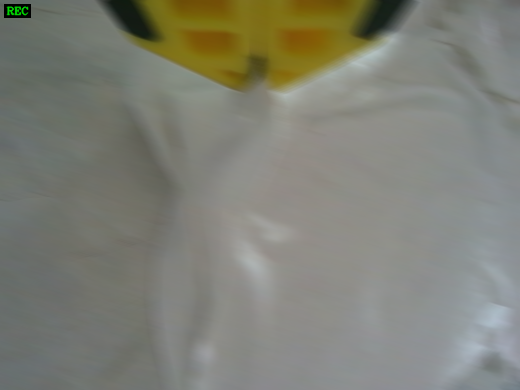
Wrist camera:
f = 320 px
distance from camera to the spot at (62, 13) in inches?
5.9 inches
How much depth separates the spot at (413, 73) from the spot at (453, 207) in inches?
2.4 inches
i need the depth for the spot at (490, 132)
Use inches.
15.4 inches
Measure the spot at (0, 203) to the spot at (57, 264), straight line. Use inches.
1.5 inches
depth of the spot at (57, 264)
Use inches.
6.1 inches
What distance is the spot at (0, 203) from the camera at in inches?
5.6 inches
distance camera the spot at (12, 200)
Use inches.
5.7 inches
